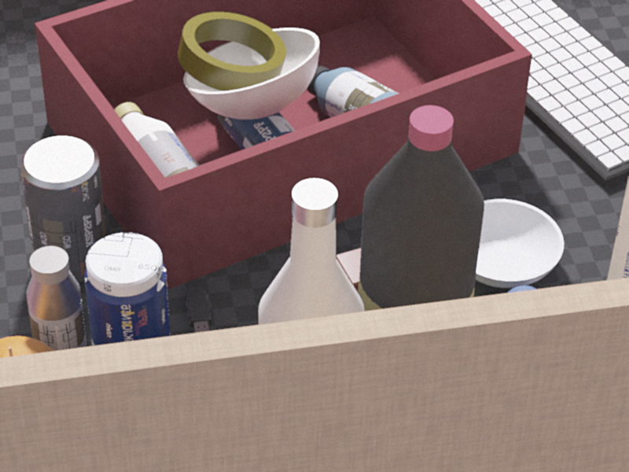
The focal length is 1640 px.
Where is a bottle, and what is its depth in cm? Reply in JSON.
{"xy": [55, 301], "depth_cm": 130.4}
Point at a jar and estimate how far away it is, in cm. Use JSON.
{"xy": [126, 290], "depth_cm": 125.9}
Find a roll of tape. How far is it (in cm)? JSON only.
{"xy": [235, 33], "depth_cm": 154.5}
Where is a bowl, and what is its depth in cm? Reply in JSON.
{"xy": [516, 245], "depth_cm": 148.4}
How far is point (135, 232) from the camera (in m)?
1.461
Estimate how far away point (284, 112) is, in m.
1.612
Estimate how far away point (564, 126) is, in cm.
158.5
